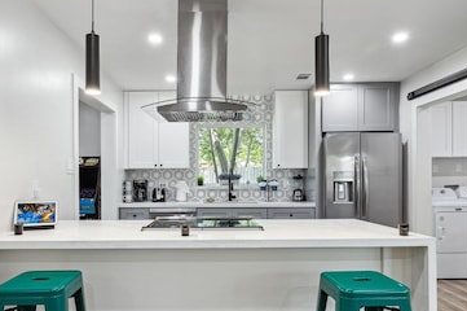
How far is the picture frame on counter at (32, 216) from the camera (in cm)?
214.5
